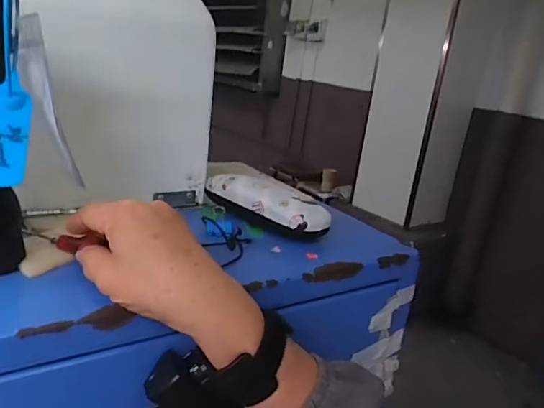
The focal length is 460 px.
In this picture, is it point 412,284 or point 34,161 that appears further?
point 412,284

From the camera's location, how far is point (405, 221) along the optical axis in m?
2.59

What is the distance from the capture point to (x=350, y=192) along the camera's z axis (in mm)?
2943

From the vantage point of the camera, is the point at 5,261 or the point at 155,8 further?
the point at 155,8

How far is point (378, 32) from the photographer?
8.836 feet

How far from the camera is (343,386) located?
1.070ft

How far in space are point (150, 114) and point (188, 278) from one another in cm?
25.1

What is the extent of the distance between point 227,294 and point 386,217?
254.1cm

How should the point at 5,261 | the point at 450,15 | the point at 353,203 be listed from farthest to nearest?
the point at 353,203, the point at 450,15, the point at 5,261

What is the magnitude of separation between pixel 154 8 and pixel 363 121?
8.172ft

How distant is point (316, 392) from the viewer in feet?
1.03

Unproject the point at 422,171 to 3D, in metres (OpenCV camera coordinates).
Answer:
(0.838, -0.183, 2.545)

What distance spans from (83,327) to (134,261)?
5.6 cm

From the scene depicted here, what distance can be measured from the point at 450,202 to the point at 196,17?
7.592ft

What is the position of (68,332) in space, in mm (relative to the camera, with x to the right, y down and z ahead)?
(-128, 81, 286)

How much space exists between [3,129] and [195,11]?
0.853 feet

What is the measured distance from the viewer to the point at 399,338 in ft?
1.69

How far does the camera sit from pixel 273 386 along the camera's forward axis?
0.986 feet

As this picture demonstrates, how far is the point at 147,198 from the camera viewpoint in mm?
493

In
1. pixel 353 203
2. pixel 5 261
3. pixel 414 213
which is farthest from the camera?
pixel 353 203

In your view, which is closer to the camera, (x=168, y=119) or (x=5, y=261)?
(x=5, y=261)

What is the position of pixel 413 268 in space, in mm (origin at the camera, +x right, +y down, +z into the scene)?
(150, 68, 484)

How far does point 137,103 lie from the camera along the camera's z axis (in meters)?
0.47
